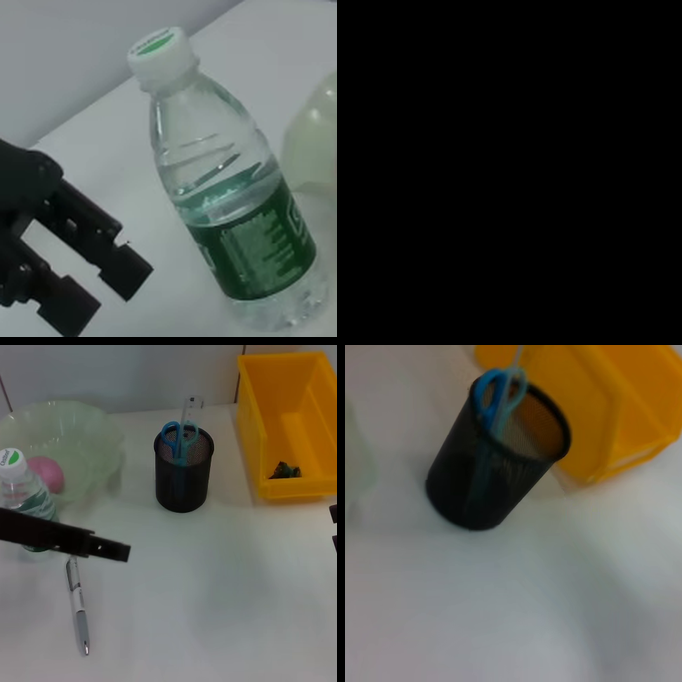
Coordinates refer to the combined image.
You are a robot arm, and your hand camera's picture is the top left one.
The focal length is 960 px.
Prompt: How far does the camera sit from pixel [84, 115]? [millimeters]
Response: 957

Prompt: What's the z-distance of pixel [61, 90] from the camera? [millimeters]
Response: 978

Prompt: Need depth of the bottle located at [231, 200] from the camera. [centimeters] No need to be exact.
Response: 50

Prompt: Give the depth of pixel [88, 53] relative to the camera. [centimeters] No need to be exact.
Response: 98

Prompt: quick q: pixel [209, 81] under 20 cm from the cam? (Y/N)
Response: N

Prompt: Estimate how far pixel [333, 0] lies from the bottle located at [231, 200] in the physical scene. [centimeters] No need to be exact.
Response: 46

